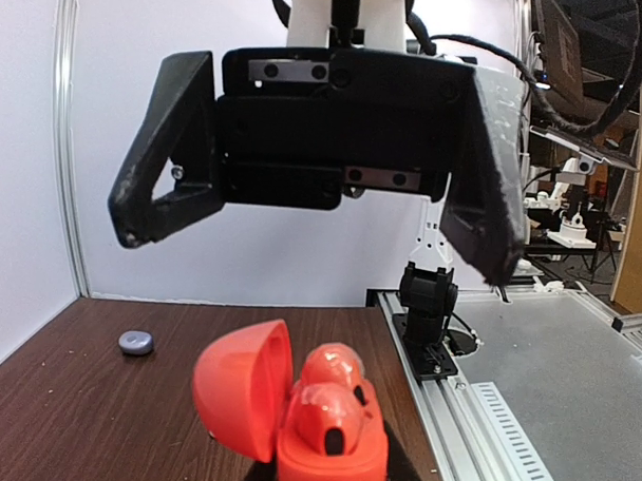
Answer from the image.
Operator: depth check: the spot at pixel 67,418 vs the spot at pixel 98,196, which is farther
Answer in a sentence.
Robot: Of the pair the spot at pixel 67,418 and the spot at pixel 98,196, the one farther out is the spot at pixel 98,196.
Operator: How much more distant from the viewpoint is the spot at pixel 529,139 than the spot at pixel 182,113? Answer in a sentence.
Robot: The distance from the camera to the spot at pixel 529,139 exceeds that to the spot at pixel 182,113 by 0.551 m.
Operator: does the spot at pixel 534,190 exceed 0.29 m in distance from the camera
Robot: yes
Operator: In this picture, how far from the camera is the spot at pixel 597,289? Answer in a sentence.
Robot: The z-distance from the camera to the spot at pixel 597,289 is 2.563 m.
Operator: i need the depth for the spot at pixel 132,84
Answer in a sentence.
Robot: Seen from the camera, the spot at pixel 132,84 lies at a depth of 0.653 m.
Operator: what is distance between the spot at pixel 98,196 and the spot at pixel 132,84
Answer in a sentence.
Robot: The Euclidean distance from the spot at pixel 98,196 to the spot at pixel 132,84 measures 0.268 m.
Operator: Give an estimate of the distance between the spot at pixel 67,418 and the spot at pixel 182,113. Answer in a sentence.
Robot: The spot at pixel 182,113 lies at a distance from the spot at pixel 67,418 of about 0.488 m.
